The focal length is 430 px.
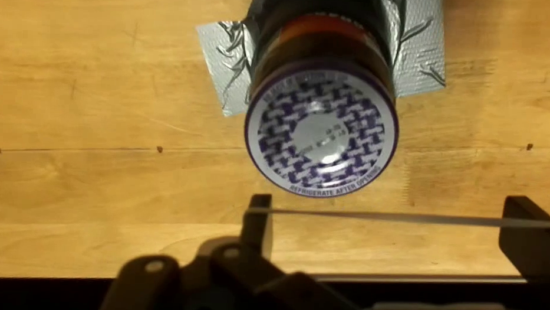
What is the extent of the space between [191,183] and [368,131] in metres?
0.226

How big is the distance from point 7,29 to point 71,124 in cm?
7.8

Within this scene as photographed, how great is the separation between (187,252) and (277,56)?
27.7cm

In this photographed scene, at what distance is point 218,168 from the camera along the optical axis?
0.362 metres

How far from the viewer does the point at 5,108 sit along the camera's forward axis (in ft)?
1.147

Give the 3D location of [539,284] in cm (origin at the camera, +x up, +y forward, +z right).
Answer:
(-4.1, 13.1, 8.3)

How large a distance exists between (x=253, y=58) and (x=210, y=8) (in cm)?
5.1

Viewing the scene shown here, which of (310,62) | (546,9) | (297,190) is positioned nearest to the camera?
(310,62)

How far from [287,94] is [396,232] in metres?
0.254

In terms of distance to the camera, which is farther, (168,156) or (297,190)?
(168,156)

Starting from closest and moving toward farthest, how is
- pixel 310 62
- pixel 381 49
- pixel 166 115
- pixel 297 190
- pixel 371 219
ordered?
pixel 310 62, pixel 297 190, pixel 381 49, pixel 166 115, pixel 371 219

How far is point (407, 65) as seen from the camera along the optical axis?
0.299 metres

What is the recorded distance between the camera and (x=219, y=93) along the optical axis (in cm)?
32.5

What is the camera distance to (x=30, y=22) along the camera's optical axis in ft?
1.021

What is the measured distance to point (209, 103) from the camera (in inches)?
13.02

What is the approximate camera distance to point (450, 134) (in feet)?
1.066

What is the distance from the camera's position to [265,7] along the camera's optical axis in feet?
0.917

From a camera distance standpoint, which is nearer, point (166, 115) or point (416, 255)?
point (166, 115)

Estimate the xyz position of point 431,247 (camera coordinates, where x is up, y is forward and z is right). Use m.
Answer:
(-0.085, 0.390, 0.144)

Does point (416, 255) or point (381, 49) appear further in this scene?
point (416, 255)

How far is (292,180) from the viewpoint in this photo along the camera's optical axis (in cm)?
19.3

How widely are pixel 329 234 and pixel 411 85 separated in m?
0.157

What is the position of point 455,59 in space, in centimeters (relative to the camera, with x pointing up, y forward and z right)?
(6.7, 29.4, 12.7)
